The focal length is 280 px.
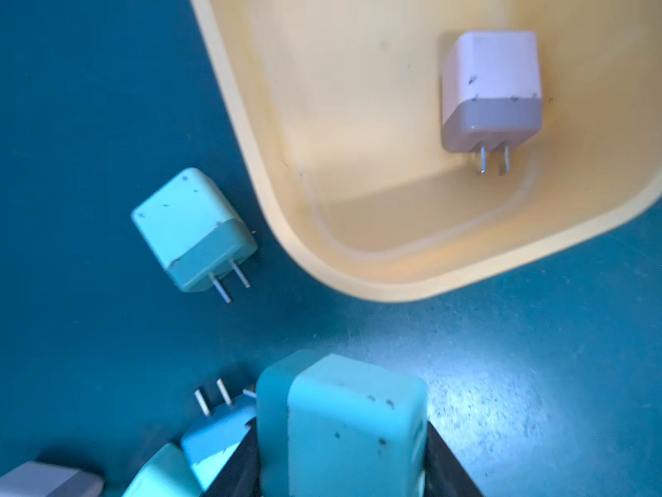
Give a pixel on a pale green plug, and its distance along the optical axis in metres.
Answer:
(193,228), 0.140 metres

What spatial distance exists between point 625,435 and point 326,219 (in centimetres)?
21.8

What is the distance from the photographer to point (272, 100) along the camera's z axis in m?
0.162

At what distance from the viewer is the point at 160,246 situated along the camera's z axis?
0.140 m

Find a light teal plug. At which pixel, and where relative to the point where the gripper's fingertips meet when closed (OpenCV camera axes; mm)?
[356,413], offset (3, -18, -28)

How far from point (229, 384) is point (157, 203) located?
0.333 feet

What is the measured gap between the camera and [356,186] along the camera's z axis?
16.0 cm

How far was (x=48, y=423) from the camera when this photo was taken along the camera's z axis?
0.165 metres

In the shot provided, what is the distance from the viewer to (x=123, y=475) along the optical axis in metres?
0.164

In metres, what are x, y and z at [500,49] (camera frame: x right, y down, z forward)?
(0.082, -0.089, 0.135)

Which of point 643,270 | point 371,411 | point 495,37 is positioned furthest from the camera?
point 643,270

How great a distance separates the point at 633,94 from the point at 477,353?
13.0 cm

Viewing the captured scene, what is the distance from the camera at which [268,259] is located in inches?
6.45

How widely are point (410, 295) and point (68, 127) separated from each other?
0.684ft

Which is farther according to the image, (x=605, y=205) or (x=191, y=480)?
(x=191, y=480)

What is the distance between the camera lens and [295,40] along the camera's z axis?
16.3 cm

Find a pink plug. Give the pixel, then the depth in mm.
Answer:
(491,90), 134 mm

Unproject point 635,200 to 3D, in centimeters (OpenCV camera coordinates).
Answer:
(11.3, -1.7, 10.0)

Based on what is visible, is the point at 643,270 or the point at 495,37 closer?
the point at 495,37

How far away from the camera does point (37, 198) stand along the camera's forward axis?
0.552 ft

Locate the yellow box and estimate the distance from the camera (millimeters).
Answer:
(248, 129), 99 millimeters
